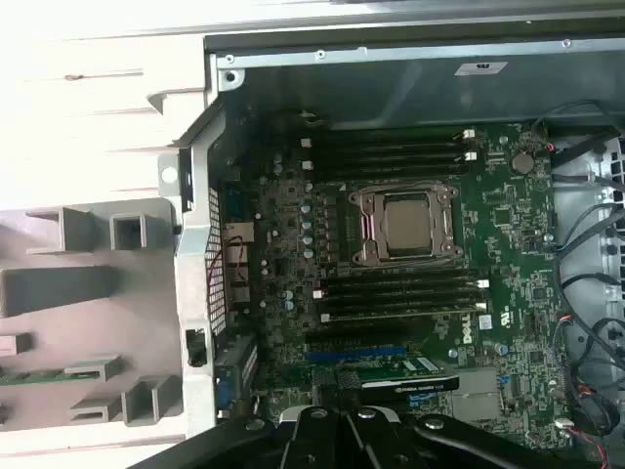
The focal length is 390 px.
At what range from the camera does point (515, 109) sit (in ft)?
1.10

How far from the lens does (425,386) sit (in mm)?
285

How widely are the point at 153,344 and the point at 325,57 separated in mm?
294

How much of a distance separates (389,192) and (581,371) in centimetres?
24.9

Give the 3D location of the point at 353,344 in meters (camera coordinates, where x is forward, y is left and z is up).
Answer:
(0.354, -0.039, -0.095)

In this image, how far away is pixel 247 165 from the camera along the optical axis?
359mm

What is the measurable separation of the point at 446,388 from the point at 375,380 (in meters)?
0.05

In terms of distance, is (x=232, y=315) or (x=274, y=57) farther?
(x=232, y=315)

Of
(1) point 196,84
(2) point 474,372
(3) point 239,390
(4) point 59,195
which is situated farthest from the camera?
(4) point 59,195

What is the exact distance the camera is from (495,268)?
14.18 inches

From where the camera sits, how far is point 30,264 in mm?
360

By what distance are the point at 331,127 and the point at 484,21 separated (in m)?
0.17

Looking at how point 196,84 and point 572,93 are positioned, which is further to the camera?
point 572,93

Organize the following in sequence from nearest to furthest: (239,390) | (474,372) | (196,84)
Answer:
(196,84) → (239,390) → (474,372)

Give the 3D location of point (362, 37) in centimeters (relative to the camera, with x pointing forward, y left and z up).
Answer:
(21.2, -2.9, 11.2)

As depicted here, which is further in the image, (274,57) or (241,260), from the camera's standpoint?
(241,260)

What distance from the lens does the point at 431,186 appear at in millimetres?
359

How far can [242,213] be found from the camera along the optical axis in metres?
0.35

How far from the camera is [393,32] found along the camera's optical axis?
0.21 metres

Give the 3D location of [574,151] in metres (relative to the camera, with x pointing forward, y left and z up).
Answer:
(0.374, -0.258, 0.086)

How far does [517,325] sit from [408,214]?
0.480 feet

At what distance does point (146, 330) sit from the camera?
362 millimetres

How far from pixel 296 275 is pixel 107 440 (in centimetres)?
23.9
